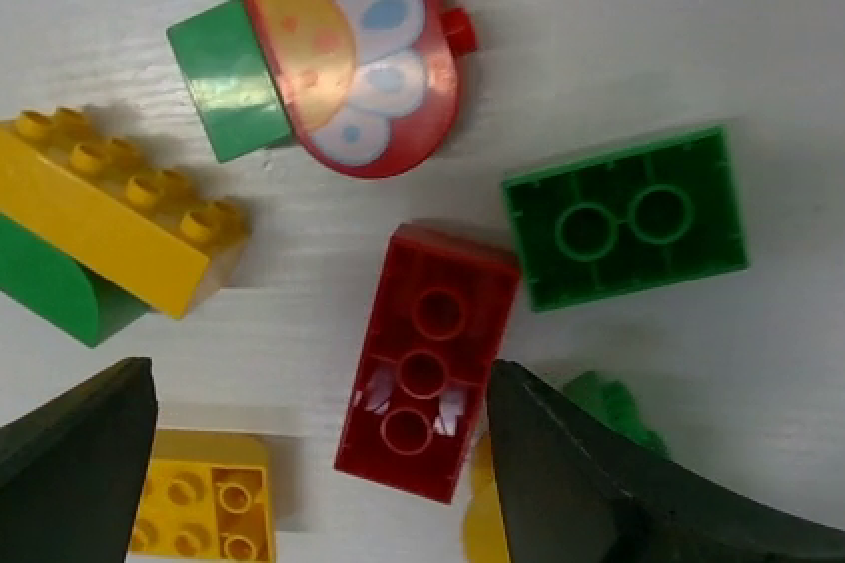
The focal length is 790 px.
Do your fingertips sit right of the red brick at [424, 360]?
[A] Yes [B] No
[B]
Given the legos at [102, 218], is the red brick at [424, 360] left or right of it in the image?
[A] right [B] left
[A]
Image-space vertical direction of the red brick at [424, 360] relative to the legos at [102, 218]: up or down?
[A] down [B] up
[A]
Will moving the gripper forward by 9 cm overshoot the legos at [102, 218] at the fingertips?
[A] Yes [B] No
[A]
